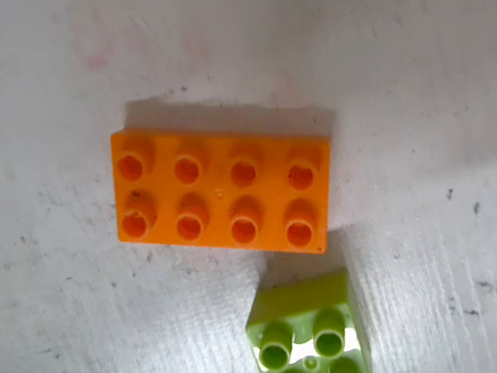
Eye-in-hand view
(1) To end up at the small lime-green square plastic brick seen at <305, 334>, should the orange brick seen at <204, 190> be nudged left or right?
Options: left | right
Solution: right
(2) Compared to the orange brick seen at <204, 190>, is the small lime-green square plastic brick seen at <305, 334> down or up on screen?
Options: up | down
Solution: down
